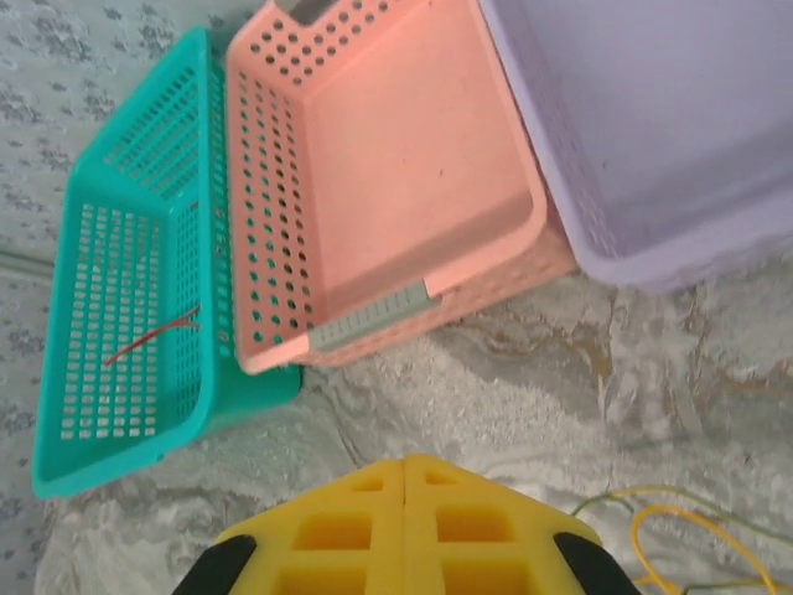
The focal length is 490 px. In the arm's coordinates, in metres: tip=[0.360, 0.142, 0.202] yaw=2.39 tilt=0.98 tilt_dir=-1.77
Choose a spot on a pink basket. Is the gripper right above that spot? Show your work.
Pink basket: at (389, 201)
Where the gripper would land: (641, 471)
Offset right in the picture ≈ -0.139 m
Offset up in the picture ≈ 0.194 m
Picture right, in the arm's axes = (cos(yaw), sin(yaw)) = (cos(2.39), sin(2.39)) = (-0.731, 0.683)
Picture up, in the arm's axes = (-sin(yaw), cos(yaw)) = (-0.683, -0.731)
Move = offset right × picture right + offset up × picture up = -0.139 × (-0.731, 0.683) + 0.194 × (-0.683, -0.731) = (-0.031, -0.237) m
Target = tip + move = (0.360, 0.142) + (-0.031, -0.237) = (0.329, -0.095) m
Length of the move = √((-0.031)² + (-0.237)²) = 0.239 m
Lined up (within 0.02 m)? 0.239 ≥ 0.02, so no
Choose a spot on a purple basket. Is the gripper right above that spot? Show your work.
Purple basket: at (657, 102)
Where the gripper would land: (641, 471)
Offset right in the picture ≈ 0.044 m
Offset up in the picture ≈ 0.186 m
Picture right, in the arm's axes = (cos(yaw), sin(yaw)) = (cos(2.39), sin(2.39)) = (-0.731, 0.683)
Picture up, in the arm's axes = (-sin(yaw), cos(yaw)) = (-0.683, -0.731)
Move = offset right × picture right + offset up × picture up = 0.044 × (-0.731, 0.683) + 0.186 × (-0.683, -0.731) = (-0.159, -0.106) m
Target = tip + move = (0.360, 0.142) + (-0.159, -0.106) = (0.201, 0.036) m
Length of the move = √((-0.159)² + (-0.106)²) = 0.191 m
Lined up (within 0.02 m)? 0.191 ≥ 0.02, so no
